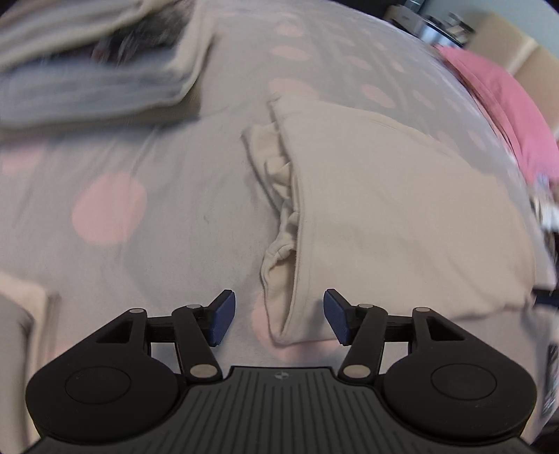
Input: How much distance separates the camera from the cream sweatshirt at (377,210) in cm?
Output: 24.7
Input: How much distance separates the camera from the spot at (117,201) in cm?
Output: 19.1
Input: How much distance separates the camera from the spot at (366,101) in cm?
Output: 38.0
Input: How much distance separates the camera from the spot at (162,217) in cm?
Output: 19.7
